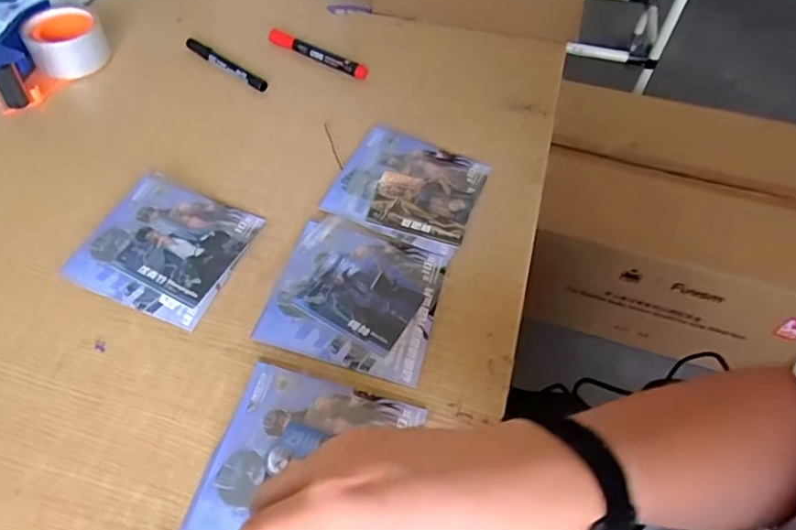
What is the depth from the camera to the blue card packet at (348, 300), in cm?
47.8
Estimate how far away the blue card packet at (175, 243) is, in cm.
50.6
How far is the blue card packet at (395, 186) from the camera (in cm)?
55.5
